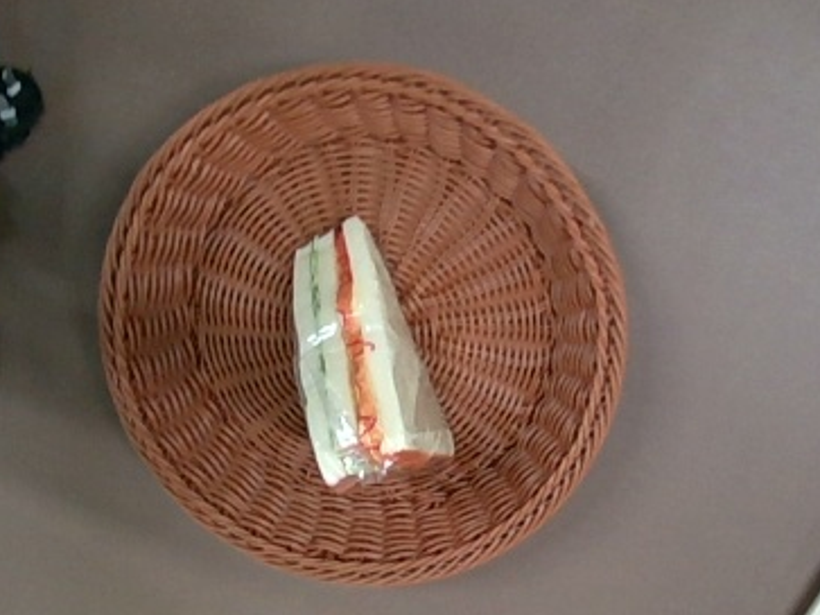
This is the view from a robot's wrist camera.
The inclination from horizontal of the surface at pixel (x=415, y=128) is 59°.
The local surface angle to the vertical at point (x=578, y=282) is 27°.
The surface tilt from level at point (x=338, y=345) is 41°.
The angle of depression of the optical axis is 78°.
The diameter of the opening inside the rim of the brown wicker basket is 27.2 cm.
